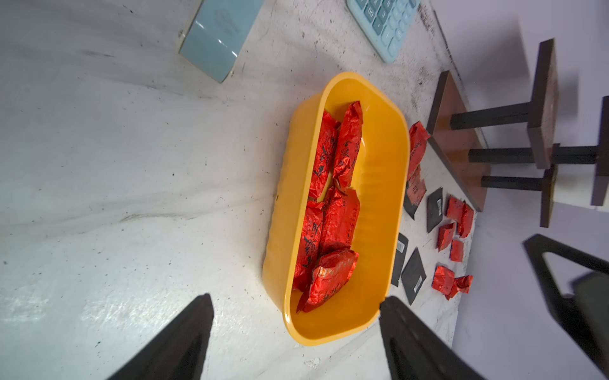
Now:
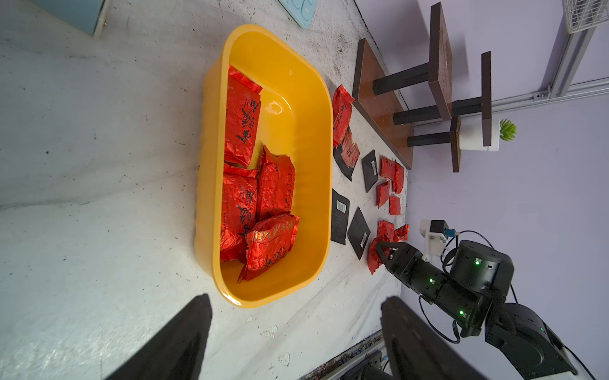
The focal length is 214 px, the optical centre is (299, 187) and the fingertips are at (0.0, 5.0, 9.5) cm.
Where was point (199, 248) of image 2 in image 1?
[267, 271]
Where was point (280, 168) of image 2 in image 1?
[347, 203]
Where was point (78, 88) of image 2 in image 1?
[201, 122]
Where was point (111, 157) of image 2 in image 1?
[214, 181]
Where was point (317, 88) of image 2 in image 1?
[397, 127]
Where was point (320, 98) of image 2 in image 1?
[398, 137]
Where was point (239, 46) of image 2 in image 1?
[335, 90]
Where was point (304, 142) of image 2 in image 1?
[373, 177]
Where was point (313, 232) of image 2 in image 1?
[371, 271]
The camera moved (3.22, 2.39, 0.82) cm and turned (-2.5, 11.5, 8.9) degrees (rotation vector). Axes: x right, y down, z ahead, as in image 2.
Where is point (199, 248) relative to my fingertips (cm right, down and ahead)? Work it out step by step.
In image 1: (267, 271)
Lens distortion: small
Without the rotation = (267, 271) rotated by (2.5, -11.5, -8.9) degrees = (236, 271)
Parallax in x = 236 - 199 = 37 px
Pixels from centre = 236 - 299 = -63 px
Depth = (focal length * move right - pixels from centre * move ahead) / parallax = (214 * 3.22 - (-63) * 0.82) / 37 = (689.08 - (-51.66)) / 37 = 740.74 / 37 = 20.0 cm
Right of the camera: about -9.3 cm
Down from the camera: about 5.4 cm
From the fingertips = (right, down, depth) - fingertips = (-9.3, 5.4, 20.0) - (0.0, 5.0, 9.5) = (-9.3, 0.4, 10.5) cm
Is that point where the fingertips would close? no
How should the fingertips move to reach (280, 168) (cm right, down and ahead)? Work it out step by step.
In image 1: (347, 203)
Lens distortion: small
Without the rotation = (347, 203) rotated by (2.5, -11.5, -8.9) degrees = (305, 189)
Parallax in x = 305 - 280 = 25 px
Pixels from centre = 305 - 299 = 6 px
Depth = (focal length * move right - pixels from centre * move ahead) / parallax = (214 * 3.22 - 6 * 0.82) / 25 = (689.08 - 4.92) / 25 = 684.16 / 25 = 27.4 cm
Right of the camera: about -2.4 cm
Down from the camera: about -2.2 cm
From the fingertips = (right, down, depth) - fingertips = (-2.4, -2.2, 27.4) - (0.0, 5.0, 9.5) = (-2.4, -7.2, 17.9) cm
Is that point where the fingertips would close? no
